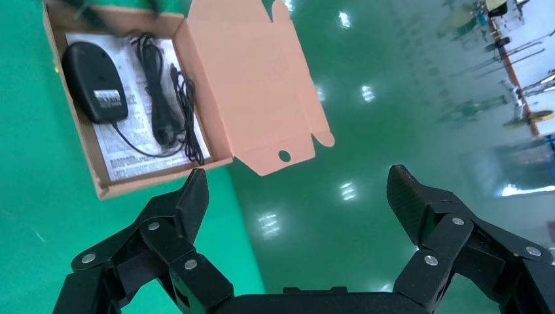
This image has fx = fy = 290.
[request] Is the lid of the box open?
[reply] Yes, the lid of the box is open.
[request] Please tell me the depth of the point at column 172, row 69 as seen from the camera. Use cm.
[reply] 45.4 cm.
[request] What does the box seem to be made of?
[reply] The box seems to be made of cardboard.
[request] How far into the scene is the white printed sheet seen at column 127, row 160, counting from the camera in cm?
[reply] 38.6 cm.
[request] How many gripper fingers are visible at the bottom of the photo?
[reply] Two gripper fingers are visible.
